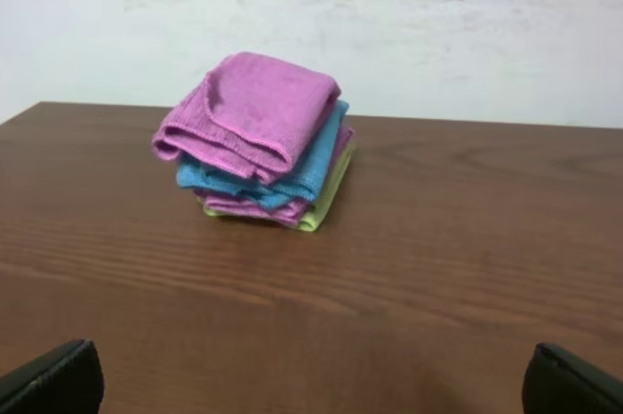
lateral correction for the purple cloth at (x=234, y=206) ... left
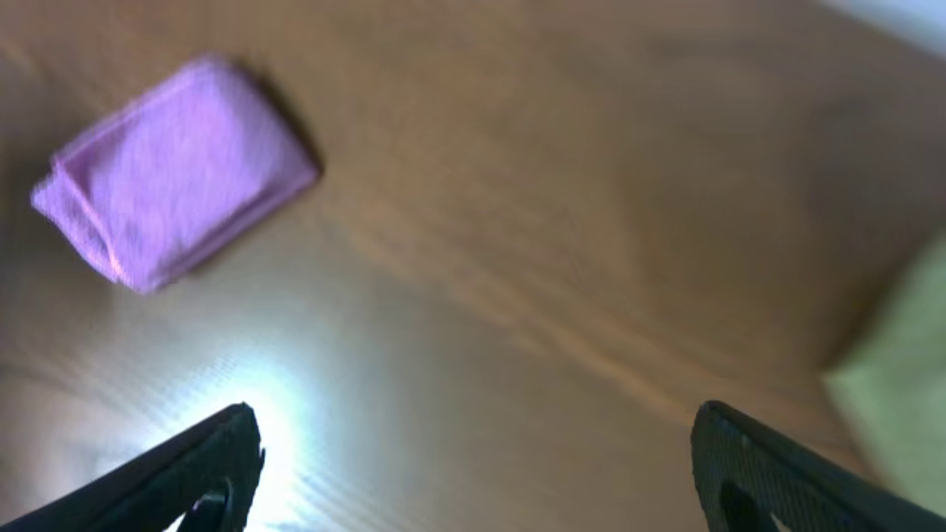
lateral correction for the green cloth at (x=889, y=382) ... right
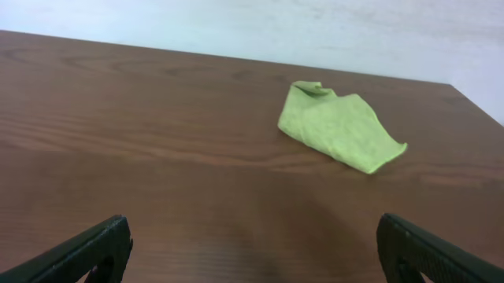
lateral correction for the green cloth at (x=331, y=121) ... right
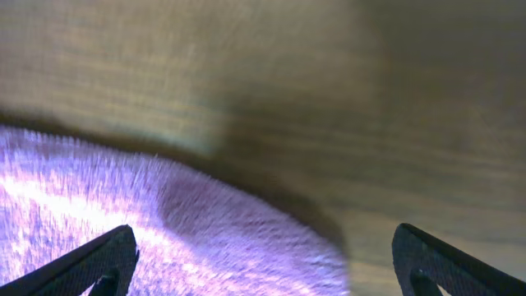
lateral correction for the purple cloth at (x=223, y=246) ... left
